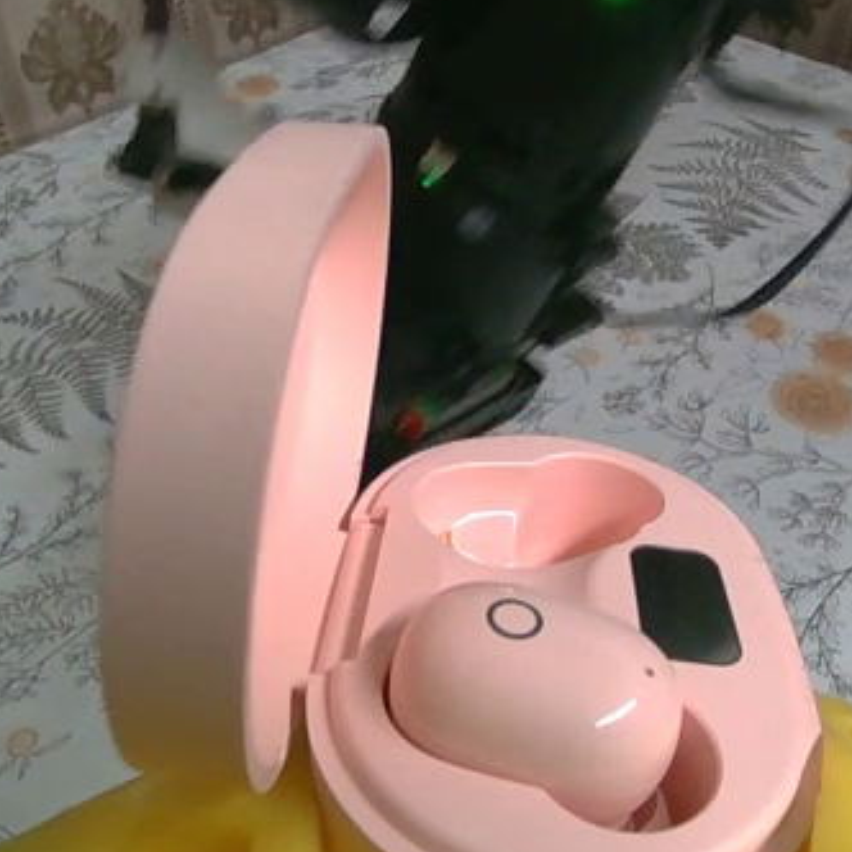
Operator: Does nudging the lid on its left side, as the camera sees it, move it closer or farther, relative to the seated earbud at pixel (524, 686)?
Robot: closer
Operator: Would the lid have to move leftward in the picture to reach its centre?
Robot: no
